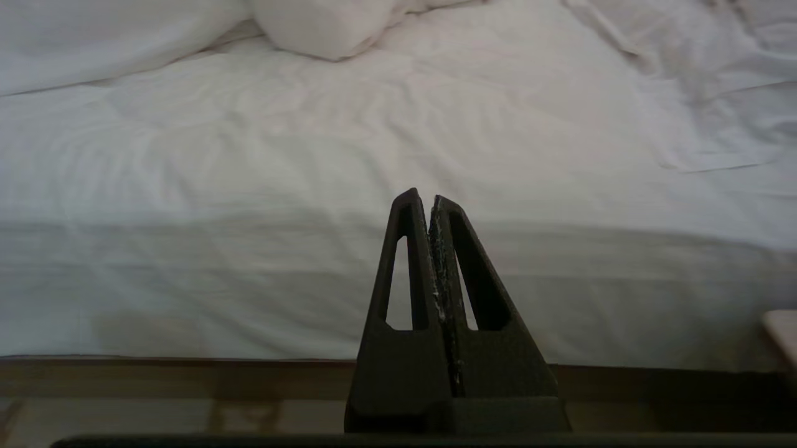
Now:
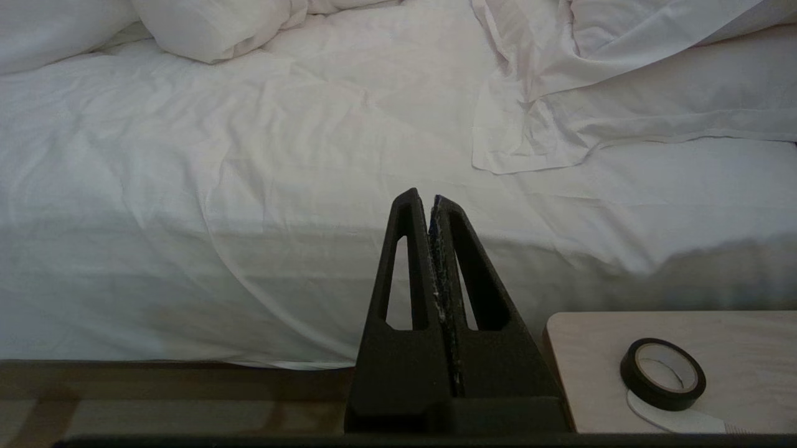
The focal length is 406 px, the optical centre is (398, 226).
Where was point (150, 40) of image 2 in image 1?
[259, 38]
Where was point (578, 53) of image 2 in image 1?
[766, 50]
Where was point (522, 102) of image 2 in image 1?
[684, 100]
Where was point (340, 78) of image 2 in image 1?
[475, 76]
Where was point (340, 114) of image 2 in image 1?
[498, 112]
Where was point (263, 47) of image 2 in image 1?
[375, 45]
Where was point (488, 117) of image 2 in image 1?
[654, 114]
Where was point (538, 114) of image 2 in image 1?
[719, 112]
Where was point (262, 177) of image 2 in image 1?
[451, 173]
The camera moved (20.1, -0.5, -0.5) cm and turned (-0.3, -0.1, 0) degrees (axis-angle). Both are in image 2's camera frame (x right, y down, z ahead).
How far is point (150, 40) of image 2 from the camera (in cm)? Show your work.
In image 1: (259, 38)
Lens distortion: small
Without the rotation = (259, 38) rotated by (0.3, 0.1, 0) degrees = (259, 36)
Parallax in x = 259 − 150 = 109 px
Pixels from centre = 259 − 398 = -139 px
Depth = (focal length × move right − pixels from centre × move ahead) ÷ parallax = (406 × 20.1 − (-139) × (-0.5)) ÷ 109 = (8160.6 − 69.5) ÷ 109 = 8091.1 ÷ 109 = 74.2 cm
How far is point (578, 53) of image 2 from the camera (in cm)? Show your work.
In image 1: (766, 50)
Lens distortion: small
Without the rotation = (766, 50) rotated by (0.3, 0.1, 0) degrees = (768, 47)
Parallax in x = 768 − 578 = 190 px
Pixels from centre = 768 − 398 = 370 px
Depth = (focal length × move right − pixels from centre × move ahead) ÷ parallax = (406 × 20.1 − 370 × (-0.5)) ÷ 190 = (8160.6 − (-185)) ÷ 190 = 8345.6 ÷ 190 = 43.9 cm
